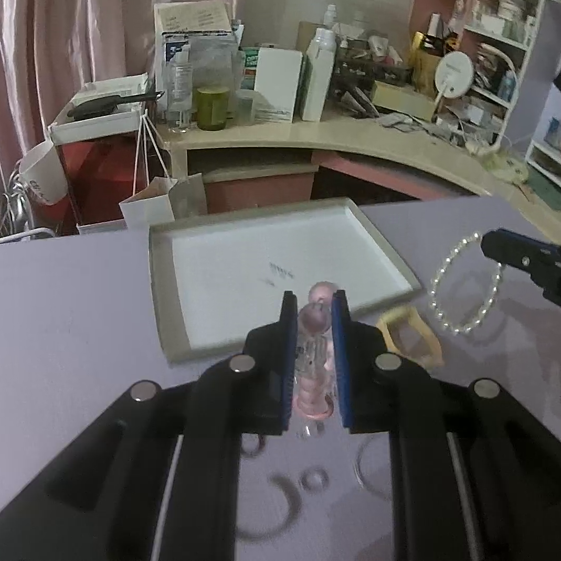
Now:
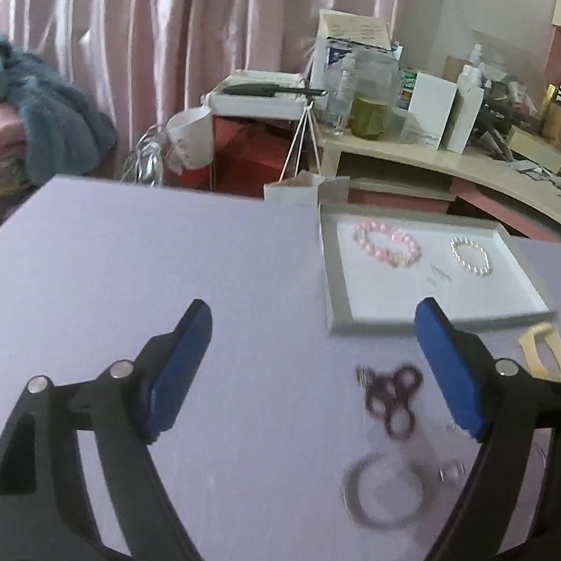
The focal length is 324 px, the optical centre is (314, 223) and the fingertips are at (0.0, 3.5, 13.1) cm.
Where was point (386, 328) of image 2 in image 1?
[228, 348]
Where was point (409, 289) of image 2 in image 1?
[251, 297]
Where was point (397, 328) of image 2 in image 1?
[239, 346]
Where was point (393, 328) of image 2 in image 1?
[236, 346]
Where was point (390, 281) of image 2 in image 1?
[230, 292]
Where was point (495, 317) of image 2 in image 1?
[350, 308]
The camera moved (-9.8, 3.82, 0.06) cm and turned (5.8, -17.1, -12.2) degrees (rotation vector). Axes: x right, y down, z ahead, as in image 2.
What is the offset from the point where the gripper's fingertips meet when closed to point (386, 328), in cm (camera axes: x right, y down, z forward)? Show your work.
Same point in image 1: (228, 348)
Lens distortion: too large to triangulate
Estimated depth ≈ 28.5 cm
Right of the camera ≈ 6.7 cm
Down from the camera ≈ 9.8 cm
From the fingertips = (right, down, depth) − fingertips = (6.7, 9.8, 28.5) − (0.0, 3.5, 13.1) = (6.7, 6.3, 15.4) cm
Between the fingers? no
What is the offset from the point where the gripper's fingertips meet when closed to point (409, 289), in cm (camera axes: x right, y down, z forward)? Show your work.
Same point in image 1: (251, 297)
Lens distortion: too large to triangulate
Estimated depth ≈ 35.1 cm
Right of the camera ≈ 10.7 cm
Down from the camera ≈ 7.5 cm
From the fingertips = (right, down, depth) − fingertips = (10.7, 7.5, 35.1) − (0.0, 3.5, 13.1) = (10.7, 4.0, 22.0) cm
Between the fingers? no
